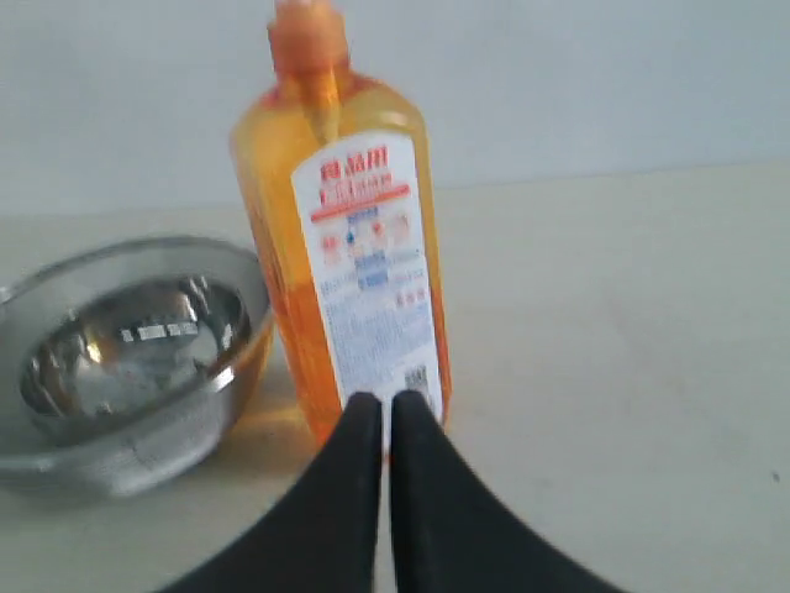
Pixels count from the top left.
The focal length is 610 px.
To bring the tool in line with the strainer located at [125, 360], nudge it left.
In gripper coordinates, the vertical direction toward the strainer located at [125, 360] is down.
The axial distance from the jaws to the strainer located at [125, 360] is 270 millimetres.
